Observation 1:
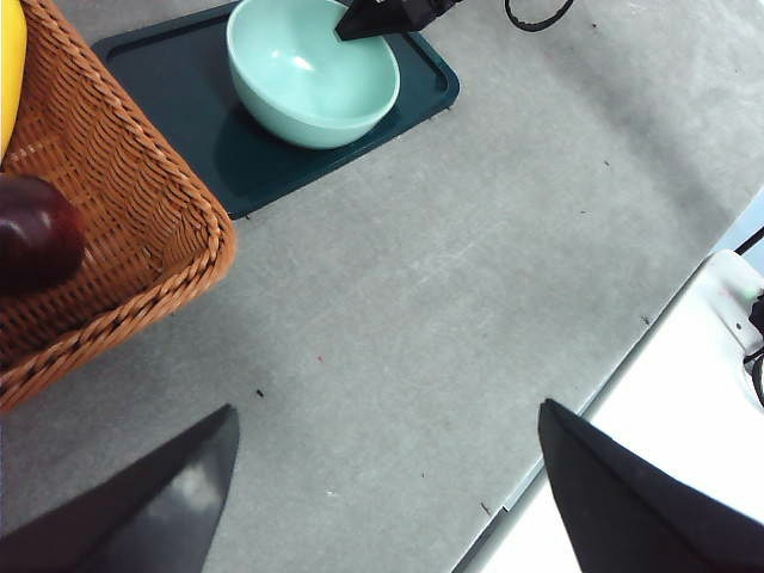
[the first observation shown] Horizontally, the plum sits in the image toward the left.
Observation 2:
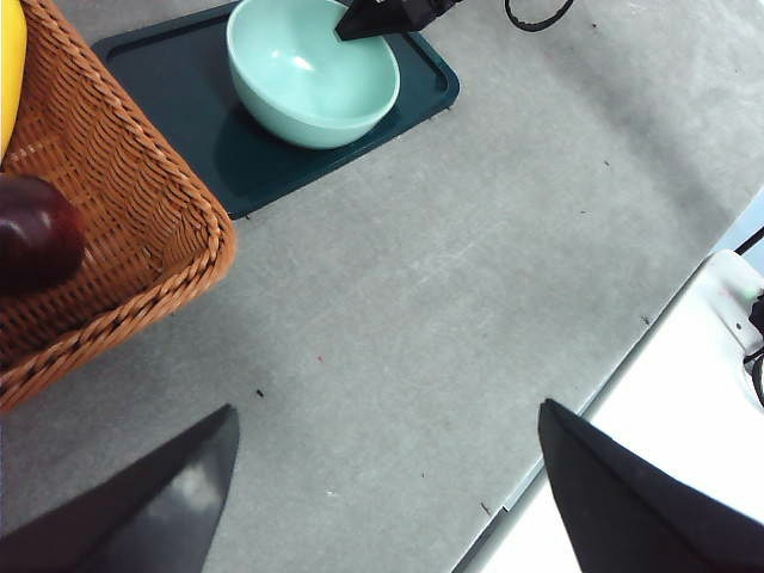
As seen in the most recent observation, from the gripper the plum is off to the left.
